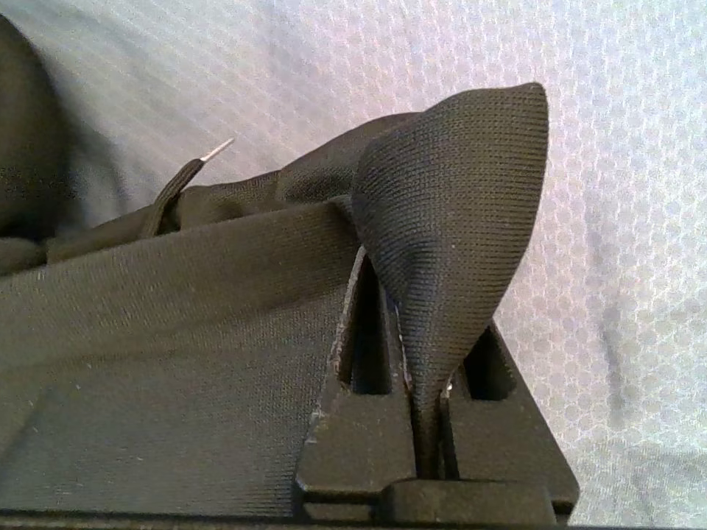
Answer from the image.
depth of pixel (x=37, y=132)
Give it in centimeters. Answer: Roughly 18.3 cm.
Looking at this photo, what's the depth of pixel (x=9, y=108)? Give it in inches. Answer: Depth: 7.0 in.
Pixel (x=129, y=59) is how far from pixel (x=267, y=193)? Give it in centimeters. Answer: Roughly 9.6 cm.
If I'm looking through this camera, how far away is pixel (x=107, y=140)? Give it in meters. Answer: It's roughly 0.205 m from the lens.
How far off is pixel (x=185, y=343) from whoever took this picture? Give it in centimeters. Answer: Estimated at 13.9 cm.
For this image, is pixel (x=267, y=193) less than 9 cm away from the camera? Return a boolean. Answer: false
